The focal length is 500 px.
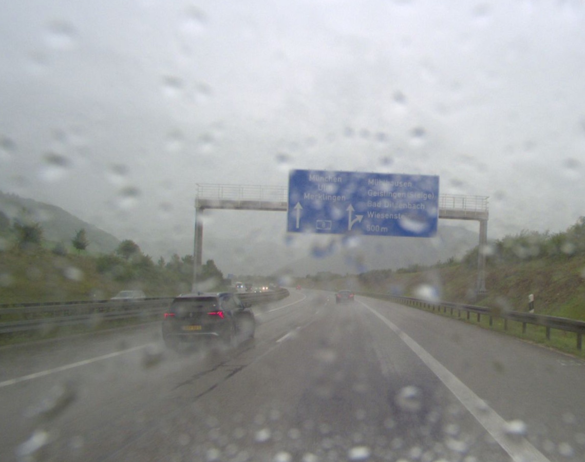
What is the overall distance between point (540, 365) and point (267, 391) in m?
5.26

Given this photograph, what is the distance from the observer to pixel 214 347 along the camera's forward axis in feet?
39.4

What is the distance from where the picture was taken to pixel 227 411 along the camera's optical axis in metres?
6.31

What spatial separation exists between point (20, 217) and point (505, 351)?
247 feet

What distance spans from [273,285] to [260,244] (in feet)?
10.2

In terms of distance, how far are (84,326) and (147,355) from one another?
1089cm

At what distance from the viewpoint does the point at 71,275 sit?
240 ft

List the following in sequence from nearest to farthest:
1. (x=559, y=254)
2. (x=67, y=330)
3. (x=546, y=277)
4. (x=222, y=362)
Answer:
(x=222, y=362) → (x=67, y=330) → (x=546, y=277) → (x=559, y=254)

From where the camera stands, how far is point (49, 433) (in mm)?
5656

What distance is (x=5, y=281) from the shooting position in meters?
54.3

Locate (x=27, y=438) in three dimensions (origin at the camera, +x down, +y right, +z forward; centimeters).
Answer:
(217, -273, 544)

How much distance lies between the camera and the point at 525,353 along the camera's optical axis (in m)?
10.4

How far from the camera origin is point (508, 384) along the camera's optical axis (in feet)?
23.2

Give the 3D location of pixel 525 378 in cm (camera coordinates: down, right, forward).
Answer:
(236, 383, 753)

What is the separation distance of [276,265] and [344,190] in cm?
729

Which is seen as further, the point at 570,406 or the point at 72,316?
the point at 72,316

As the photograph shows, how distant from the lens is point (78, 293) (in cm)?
6568

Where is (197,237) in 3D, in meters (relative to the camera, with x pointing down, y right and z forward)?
(0.60, -6.57, 37.42)

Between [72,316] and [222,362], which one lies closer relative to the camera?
[222,362]

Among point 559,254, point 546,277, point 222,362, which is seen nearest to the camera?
point 222,362

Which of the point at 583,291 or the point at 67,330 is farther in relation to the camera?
the point at 583,291

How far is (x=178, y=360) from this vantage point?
1182 centimetres

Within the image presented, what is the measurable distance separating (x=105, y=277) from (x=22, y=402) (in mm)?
79373
